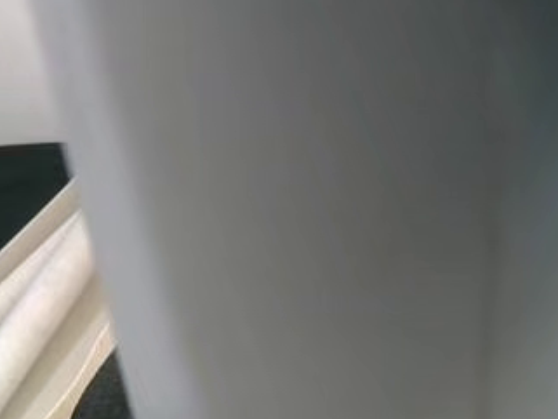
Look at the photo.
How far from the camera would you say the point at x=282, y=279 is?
approximately 5.1 cm
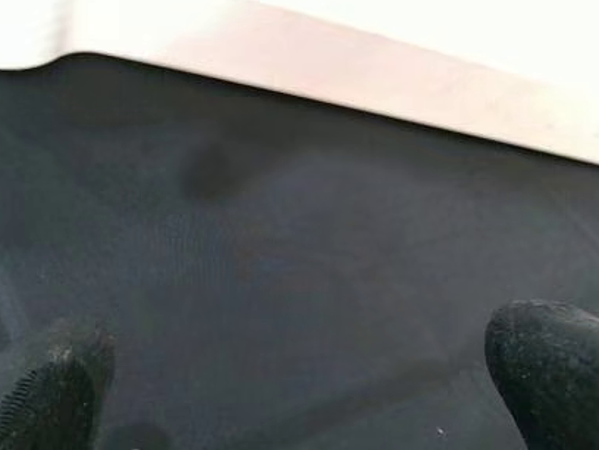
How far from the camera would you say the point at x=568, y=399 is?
approximately 8.0 cm
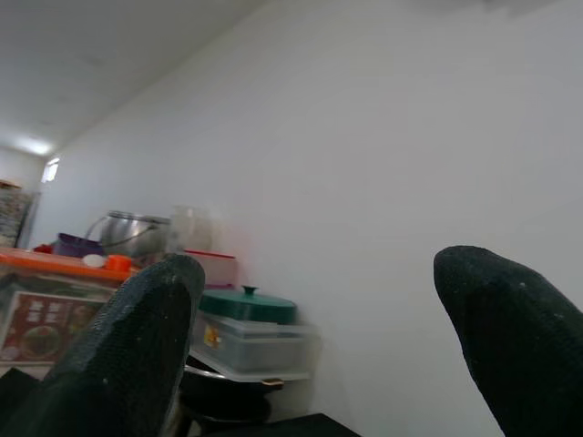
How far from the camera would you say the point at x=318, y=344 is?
approximately 109.9 cm
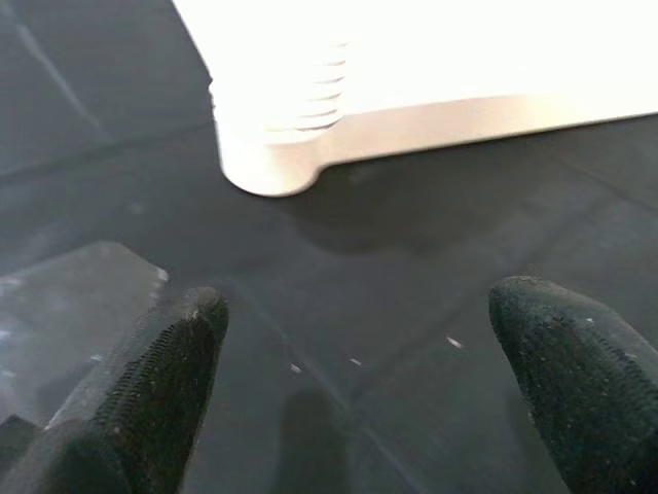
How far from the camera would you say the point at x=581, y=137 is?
approximately 32.5 cm
